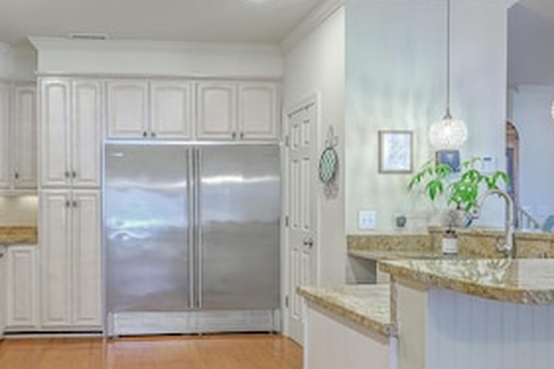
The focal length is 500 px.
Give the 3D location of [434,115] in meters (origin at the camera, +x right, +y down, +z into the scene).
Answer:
(0.99, -0.46, 3.81)

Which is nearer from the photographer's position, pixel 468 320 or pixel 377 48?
pixel 468 320

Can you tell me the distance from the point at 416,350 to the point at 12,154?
408 centimetres

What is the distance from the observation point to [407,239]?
12.1 ft

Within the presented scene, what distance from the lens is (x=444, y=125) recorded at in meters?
3.40

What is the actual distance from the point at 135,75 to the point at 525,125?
513 cm

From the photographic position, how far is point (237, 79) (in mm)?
4591

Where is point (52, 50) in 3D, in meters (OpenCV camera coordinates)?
(-1.98, -1.18, 4.06)

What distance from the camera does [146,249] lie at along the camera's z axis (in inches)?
165

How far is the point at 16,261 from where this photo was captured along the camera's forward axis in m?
3.90

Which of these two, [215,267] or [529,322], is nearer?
[529,322]

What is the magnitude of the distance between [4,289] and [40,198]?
0.84 m

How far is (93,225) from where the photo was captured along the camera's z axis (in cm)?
411

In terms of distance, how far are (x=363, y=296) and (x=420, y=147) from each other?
87.8 inches

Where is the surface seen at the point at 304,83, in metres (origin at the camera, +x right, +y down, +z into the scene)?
(0.16, -0.80, 4.25)

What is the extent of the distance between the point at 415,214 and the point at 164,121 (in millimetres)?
2148

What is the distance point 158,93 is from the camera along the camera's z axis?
14.3 feet

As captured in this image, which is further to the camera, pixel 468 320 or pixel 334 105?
pixel 334 105

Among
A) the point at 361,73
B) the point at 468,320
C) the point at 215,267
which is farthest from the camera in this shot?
the point at 215,267

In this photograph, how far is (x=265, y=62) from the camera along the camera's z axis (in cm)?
467

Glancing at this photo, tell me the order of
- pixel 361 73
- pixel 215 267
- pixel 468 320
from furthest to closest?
pixel 215 267 → pixel 361 73 → pixel 468 320

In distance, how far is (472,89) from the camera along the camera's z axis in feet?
12.8

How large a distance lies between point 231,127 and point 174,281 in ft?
4.82
